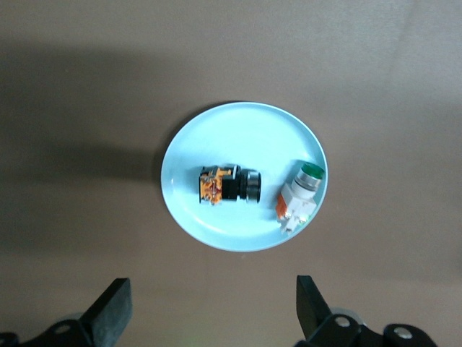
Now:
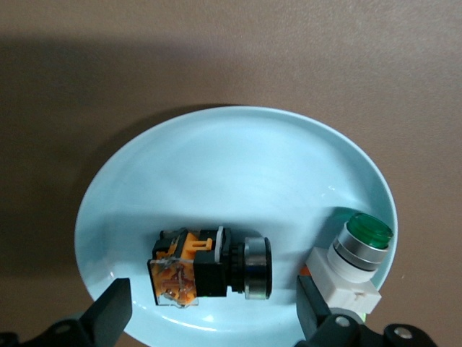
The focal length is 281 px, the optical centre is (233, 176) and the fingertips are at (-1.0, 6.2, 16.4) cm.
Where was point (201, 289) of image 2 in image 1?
[225, 193]
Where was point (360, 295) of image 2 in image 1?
[305, 203]
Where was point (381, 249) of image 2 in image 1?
[318, 178]
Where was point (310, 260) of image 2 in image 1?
[282, 189]
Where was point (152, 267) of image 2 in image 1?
[201, 180]
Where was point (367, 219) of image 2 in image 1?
[312, 165]
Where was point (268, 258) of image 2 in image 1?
[259, 182]
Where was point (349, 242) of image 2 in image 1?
[302, 176]
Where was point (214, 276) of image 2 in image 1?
[232, 186]
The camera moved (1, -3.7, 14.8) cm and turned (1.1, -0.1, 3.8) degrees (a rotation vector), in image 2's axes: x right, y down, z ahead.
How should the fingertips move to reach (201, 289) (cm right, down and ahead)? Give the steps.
Same point in image 1: (225, 193)
Lens distortion: small
Without the rotation = (225, 193) rotated by (-1.1, 0.1, -3.8) degrees = (227, 199)
Disparity in y = 199 - 289 = -90 px
Pixels from centre = 199 - 176 = 23 px
Depth = (focal length * move down - pixels from centre * move ahead) / disparity = (281 * (-3.7) - 23 * 14.8) / (-90) = (-1039.7 - 340.4) / (-90) = -1380.1 / (-90) = 15.3 cm
Right of the camera = (x - centre x) * depth / focal length = (201 - 233) * 15.3 / 281 = -1.7 cm
Down from the camera = (y - centre y) * depth / focal length = (289 - 176) * 15.3 / 281 = 6.2 cm
From the fingertips = (right, down, depth) - fingertips = (-1.7, 6.2, 15.3) - (-1.0, 6.2, 16.4) = (-0.7, 0.0, -1.1) cm
If I closed now, would that point be between the fingertips? yes
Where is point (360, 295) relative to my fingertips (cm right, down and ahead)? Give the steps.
Same point in image 1: (305, 203)
Lens distortion: small
Without the rotation = (305, 203) rotated by (-1.1, 0.1, -3.8) degrees = (307, 204)
Disparity in y = 204 - 295 = -91 px
Pixels from centre = 204 - 176 = 28 px
Depth = (focal length * move down - pixels from centre * move ahead) / disparity = (281 * (-3.7) - 28 * 14.8) / (-91) = (-1039.7 - 414.4) / (-91) = -1454.1 / (-91) = 16.0 cm
Right of the camera = (x - centre x) * depth / focal length = (360 - 233) * 16.0 / 281 = 7.2 cm
Down from the camera = (y - centre y) * depth / focal length = (295 - 176) * 16.0 / 281 = 6.8 cm
From the fingertips = (right, down, depth) - fingertips = (7.2, 6.8, 16.0) - (-1.0, 6.2, 16.4) = (8.2, 0.6, -0.4) cm
If I closed now, would that point be between the fingertips? no
